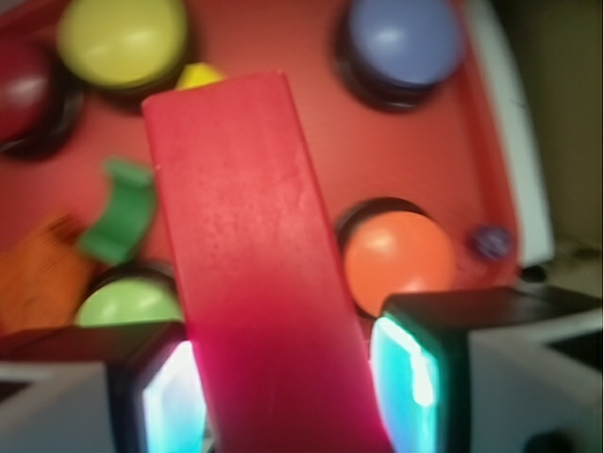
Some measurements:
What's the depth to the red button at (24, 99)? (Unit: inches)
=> 6.7
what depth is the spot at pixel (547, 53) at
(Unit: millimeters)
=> 207
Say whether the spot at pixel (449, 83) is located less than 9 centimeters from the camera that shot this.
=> no
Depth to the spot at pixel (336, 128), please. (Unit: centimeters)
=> 21.8
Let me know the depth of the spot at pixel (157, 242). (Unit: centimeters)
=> 21.1
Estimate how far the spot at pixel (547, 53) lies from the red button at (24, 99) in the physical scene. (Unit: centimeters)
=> 35.9
